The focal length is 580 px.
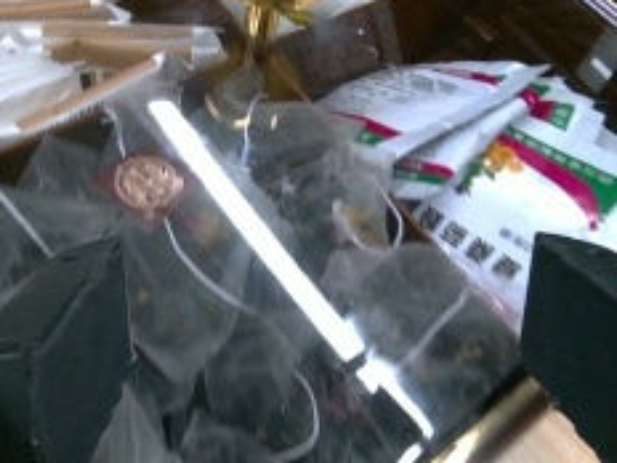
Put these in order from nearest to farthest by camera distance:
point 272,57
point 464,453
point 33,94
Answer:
point 464,453, point 33,94, point 272,57

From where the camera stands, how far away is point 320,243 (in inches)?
5.77

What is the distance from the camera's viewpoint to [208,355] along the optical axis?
0.13m

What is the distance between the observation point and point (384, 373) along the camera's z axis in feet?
0.45

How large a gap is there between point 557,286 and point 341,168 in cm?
7.9

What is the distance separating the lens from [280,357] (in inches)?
5.14

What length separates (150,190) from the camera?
0.14 metres

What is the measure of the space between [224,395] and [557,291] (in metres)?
0.07

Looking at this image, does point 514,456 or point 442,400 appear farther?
point 514,456

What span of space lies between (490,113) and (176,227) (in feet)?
0.38

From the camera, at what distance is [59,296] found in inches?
2.94

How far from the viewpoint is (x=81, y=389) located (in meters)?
0.07

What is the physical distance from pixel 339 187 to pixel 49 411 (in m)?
0.10

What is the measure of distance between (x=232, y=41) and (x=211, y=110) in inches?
1.27

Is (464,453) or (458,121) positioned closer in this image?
(464,453)

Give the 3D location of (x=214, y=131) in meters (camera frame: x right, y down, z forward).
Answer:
(-0.025, -0.027, 0.153)

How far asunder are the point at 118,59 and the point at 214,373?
0.10m

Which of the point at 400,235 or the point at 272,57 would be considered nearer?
the point at 400,235

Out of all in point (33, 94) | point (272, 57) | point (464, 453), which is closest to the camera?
point (464, 453)

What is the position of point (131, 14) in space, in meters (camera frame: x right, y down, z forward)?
(-0.062, -0.076, 0.198)

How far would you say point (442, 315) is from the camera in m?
0.14

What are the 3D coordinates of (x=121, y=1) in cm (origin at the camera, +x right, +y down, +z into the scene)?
(-6.8, -8.4, 20.6)

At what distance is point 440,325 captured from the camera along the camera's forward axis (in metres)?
0.14
